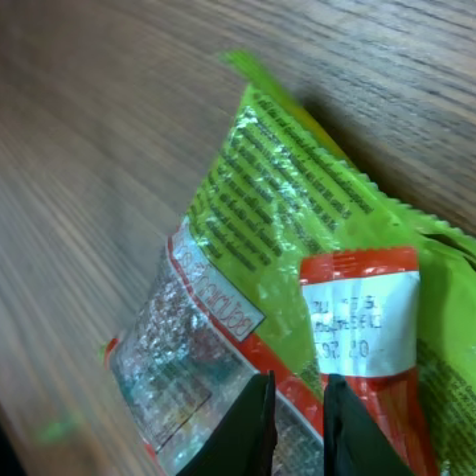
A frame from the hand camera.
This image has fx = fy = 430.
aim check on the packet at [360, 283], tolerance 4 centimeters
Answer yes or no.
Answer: Yes
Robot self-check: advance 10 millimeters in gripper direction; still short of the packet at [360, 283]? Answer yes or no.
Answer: Yes
